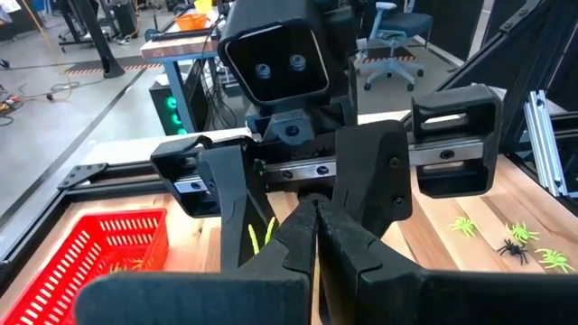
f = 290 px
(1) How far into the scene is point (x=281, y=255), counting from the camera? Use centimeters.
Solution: 6 centimeters
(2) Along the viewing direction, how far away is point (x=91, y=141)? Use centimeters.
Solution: 241 centimeters
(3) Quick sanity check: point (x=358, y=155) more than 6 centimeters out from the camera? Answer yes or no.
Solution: Yes
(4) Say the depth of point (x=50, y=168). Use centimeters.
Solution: 213 centimeters
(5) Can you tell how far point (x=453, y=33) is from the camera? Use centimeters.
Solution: 331 centimeters
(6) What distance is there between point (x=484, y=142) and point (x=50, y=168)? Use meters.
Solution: 2.73 meters
